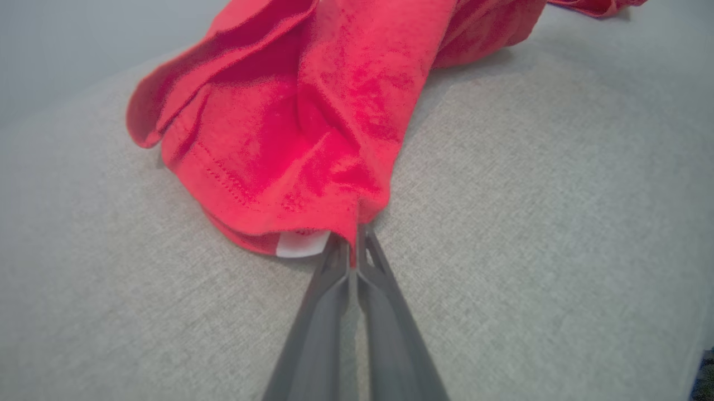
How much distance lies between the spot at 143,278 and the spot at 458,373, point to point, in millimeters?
approx. 132 mm
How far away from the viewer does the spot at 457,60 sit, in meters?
approx. 0.193 m
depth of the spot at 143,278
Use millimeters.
approx. 115 mm
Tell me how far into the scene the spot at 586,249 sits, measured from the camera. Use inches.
approx. 5.1 in
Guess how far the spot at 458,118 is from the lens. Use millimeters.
approx. 172 mm
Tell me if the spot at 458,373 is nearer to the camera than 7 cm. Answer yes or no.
no
